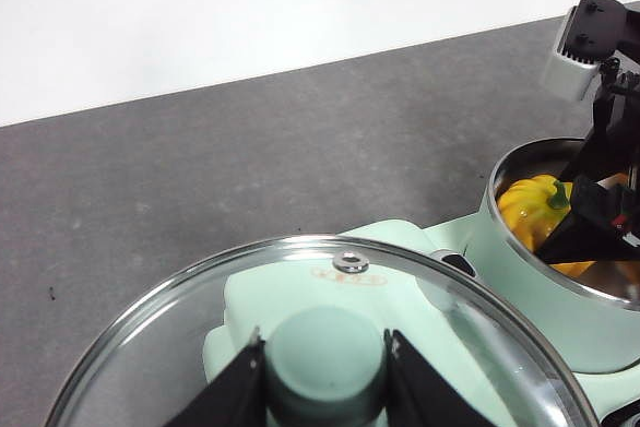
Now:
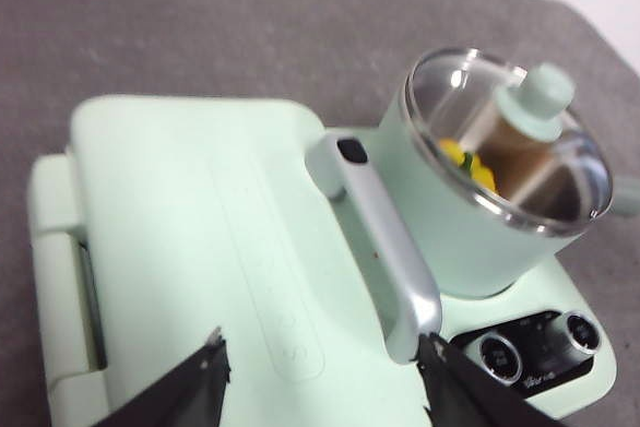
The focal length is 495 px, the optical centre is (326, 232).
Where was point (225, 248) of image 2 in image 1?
hidden
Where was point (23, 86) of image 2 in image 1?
[177, 250]
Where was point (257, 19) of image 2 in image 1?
[345, 128]
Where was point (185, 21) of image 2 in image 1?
[286, 152]
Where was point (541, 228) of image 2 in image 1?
out of view
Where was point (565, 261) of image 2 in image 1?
out of view
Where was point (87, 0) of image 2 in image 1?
[209, 160]
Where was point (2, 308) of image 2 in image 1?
out of view
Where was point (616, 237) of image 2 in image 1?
out of view
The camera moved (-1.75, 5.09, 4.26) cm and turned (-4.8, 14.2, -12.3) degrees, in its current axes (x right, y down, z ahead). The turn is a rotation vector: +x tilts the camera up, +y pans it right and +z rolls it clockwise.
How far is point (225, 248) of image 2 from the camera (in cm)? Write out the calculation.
Match in image 1: hidden, so can't triangulate
Depth ≈ 26.7 cm
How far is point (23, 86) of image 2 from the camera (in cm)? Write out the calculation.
Match in image 1: (177, 250)
Lens distortion: small
Corrected for the turn = (177, 250) rotated by (4.8, -14.2, 12.3) degrees = (34, 158)
Parallax in y = 158 − 86 = 72 px
Pixels from centre = 158 − 232 = -74 px
Depth = (focal length × move down − pixels from centre × move ahead) ÷ parallax = (495 × 5.09 − (-74) × 4.26) ÷ 72 = (2519.55 − (-315.24)) ÷ 72 = 2834.79 ÷ 72 = 39.4 cm
